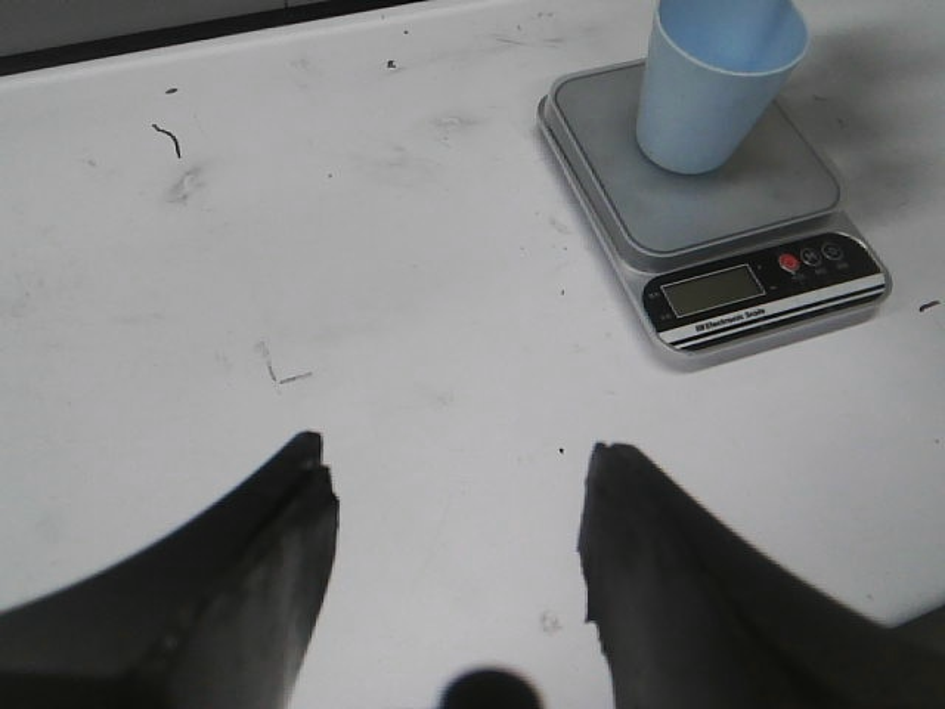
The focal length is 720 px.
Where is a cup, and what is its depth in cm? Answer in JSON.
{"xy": [724, 55], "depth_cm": 40.5}
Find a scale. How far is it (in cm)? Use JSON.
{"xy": [740, 259], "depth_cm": 40.8}
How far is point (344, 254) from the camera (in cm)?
42.3
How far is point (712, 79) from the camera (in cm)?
34.8
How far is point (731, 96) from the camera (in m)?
0.35
